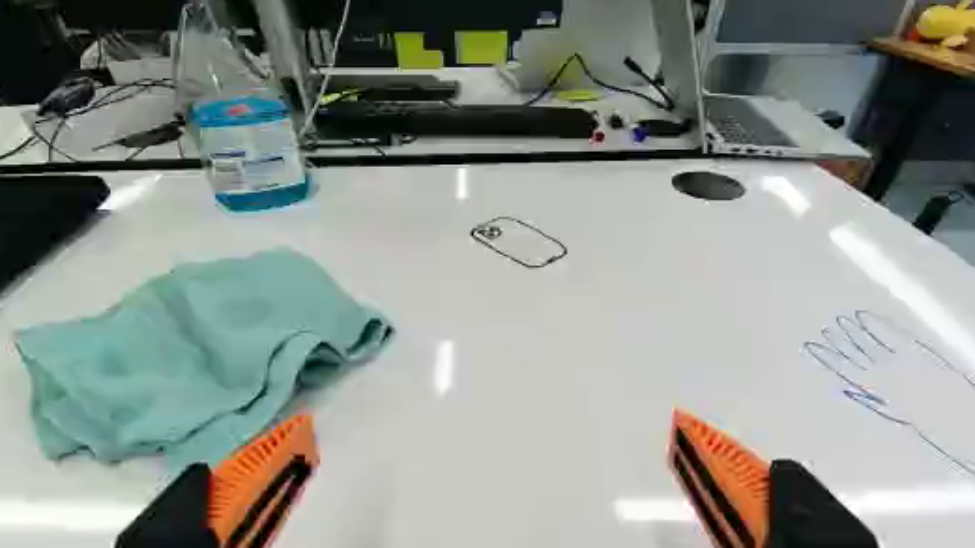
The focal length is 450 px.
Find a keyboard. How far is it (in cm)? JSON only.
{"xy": [347, 118], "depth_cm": 68.4}
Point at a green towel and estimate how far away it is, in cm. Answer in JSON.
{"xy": [201, 356], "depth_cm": 30.3}
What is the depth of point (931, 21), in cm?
205.0
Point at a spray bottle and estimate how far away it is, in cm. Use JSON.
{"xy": [238, 118], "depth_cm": 46.7}
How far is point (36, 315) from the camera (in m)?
0.361
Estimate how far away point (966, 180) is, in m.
2.341
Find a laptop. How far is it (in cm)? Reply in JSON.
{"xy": [738, 124], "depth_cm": 71.3}
